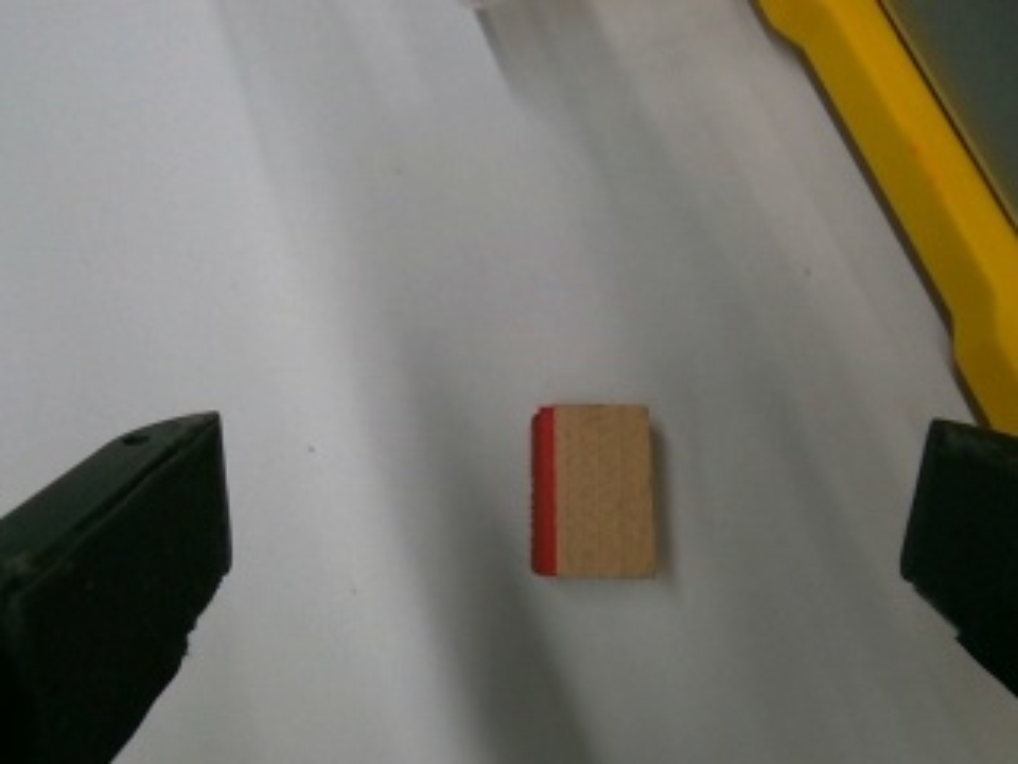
[INFO] the small wooden block @ (593, 437) width estimate: 2.4 cm
[INFO] distance camera to the small wooden block @ (593, 437): 14.5 cm
[INFO] the small wooden block @ (593, 437) measured length: 3.4 cm
